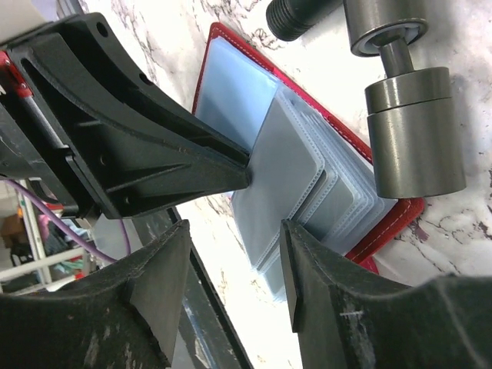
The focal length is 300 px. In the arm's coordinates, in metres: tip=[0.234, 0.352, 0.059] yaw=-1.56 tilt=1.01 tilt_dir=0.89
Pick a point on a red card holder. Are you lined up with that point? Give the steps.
Red card holder: at (407, 209)
Going straight down, the gripper lands at: (272, 214)
Error right in the image ≈ 0.063 m
Error up in the image ≈ 0.016 m
Image right, in the arm's axes = (cos(yaw), sin(yaw)) = (cos(-1.56), sin(-1.56)) = (0.011, -1.000)
Image up, in the arm's axes = (-sin(yaw), cos(yaw)) = (1.000, 0.011)
Move = error right × image right + error up × image up = 0.063 × (0.011, -1.000) + 0.016 × (1.000, 0.011) = (0.017, -0.063) m
Goal = tip + move = (0.234, 0.352) + (0.017, -0.063) = (0.251, 0.289) m
Distance to move = √(0.017² + (-0.063)²) = 0.065 m
Lined up (within 0.02 m)? 0.065 ≥ 0.02, so no
